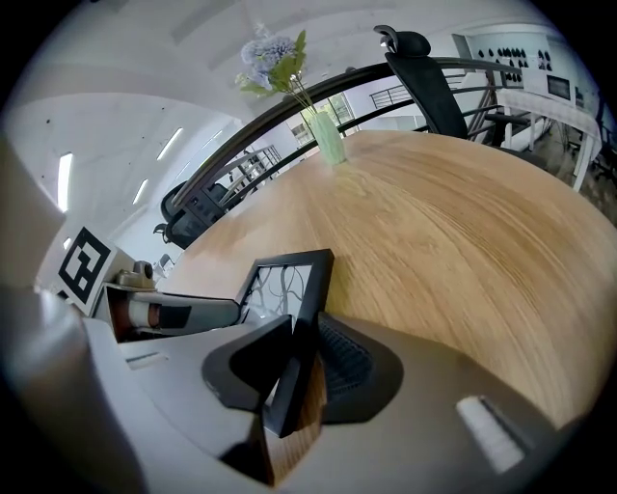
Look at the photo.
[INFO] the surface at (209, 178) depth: 25.1 inches
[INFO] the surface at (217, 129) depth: 140.5 inches
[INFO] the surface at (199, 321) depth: 4.3 inches
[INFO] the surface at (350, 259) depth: 5.4 inches
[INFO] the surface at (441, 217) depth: 4.3 inches
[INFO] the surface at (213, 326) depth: 4.6 inches
